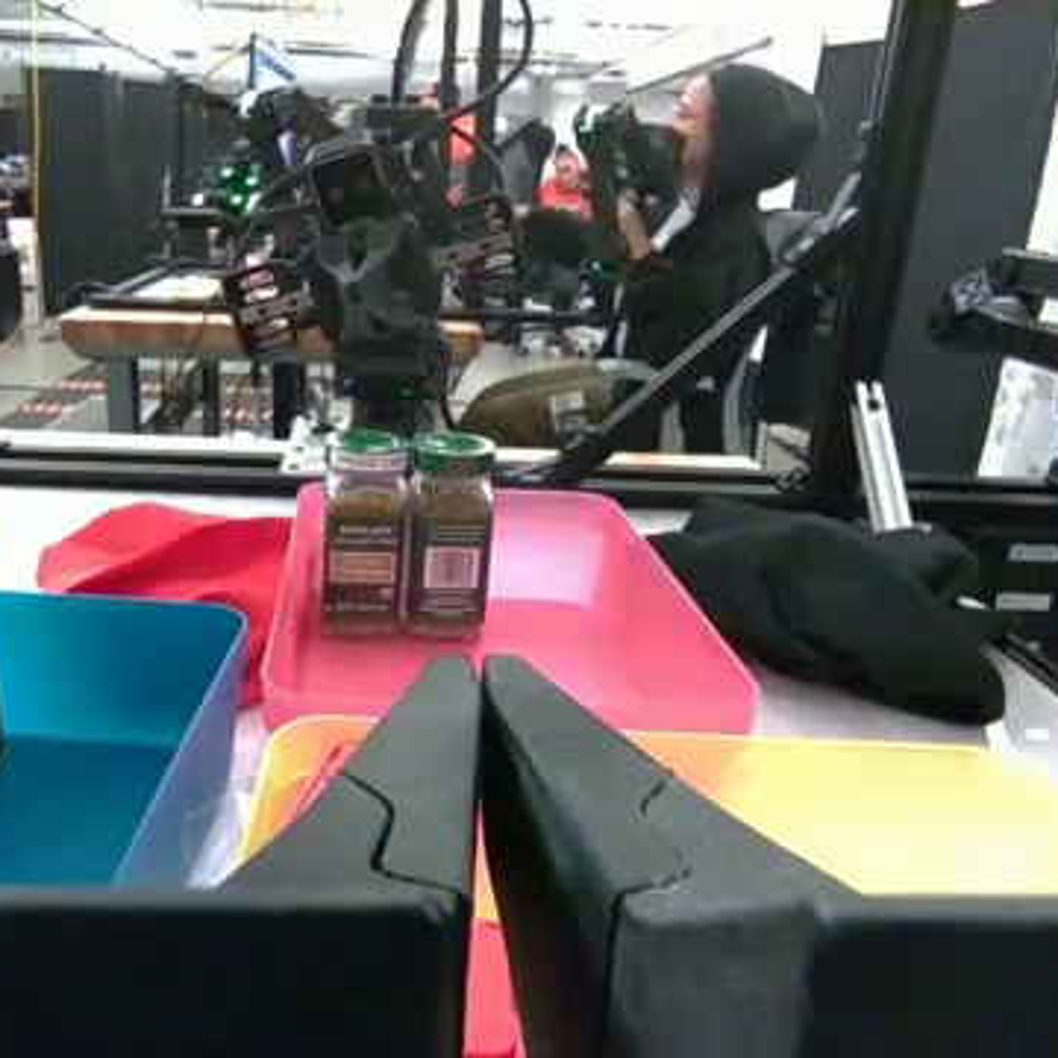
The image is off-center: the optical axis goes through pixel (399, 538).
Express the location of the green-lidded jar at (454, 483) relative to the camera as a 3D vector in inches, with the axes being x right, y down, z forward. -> (1.2, -1.1, 19.6)
